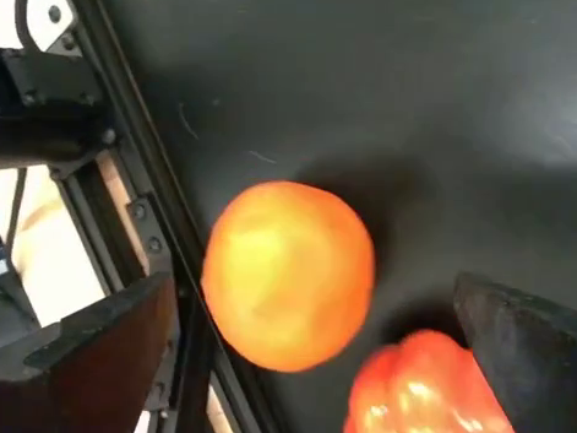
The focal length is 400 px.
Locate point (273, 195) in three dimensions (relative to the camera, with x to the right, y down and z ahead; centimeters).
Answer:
(-0.6, -0.8, 15.2)

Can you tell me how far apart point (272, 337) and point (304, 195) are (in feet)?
0.177

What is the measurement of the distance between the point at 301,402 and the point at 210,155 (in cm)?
14.9

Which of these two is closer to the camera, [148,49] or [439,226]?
[439,226]

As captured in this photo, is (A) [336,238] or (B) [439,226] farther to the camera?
(B) [439,226]

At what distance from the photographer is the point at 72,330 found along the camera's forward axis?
2.73 inches

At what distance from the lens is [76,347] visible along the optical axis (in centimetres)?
6.4

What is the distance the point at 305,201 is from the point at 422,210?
58mm

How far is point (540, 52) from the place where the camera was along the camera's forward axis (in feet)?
0.475

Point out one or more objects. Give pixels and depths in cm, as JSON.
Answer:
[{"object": "orange", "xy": [289, 288], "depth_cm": 14.0}, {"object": "red-orange pepper", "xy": [417, 387], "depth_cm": 14.0}]

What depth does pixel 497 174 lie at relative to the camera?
6.28 inches

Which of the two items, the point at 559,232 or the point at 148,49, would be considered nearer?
the point at 559,232

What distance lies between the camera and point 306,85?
7.22 inches

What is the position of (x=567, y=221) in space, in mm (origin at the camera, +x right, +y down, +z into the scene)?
(107, 2, 153)

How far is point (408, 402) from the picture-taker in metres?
0.139

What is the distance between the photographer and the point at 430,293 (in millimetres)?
181

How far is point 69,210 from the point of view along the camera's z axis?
0.808 feet

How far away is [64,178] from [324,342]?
0.630 ft
